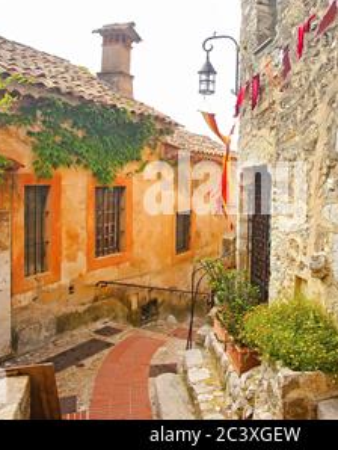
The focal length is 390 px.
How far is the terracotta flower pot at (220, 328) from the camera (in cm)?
476.0
